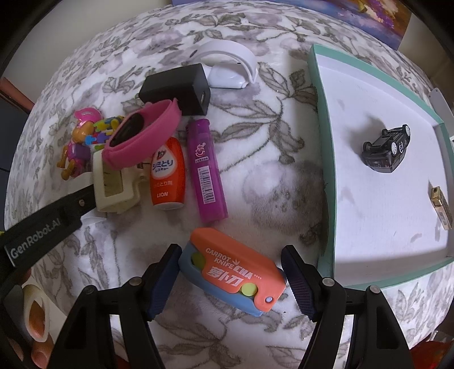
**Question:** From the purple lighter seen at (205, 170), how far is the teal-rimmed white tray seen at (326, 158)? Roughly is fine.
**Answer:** around 9 cm

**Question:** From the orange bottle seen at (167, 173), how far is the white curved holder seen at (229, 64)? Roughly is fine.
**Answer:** around 12 cm

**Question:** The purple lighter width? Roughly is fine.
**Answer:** around 2 cm

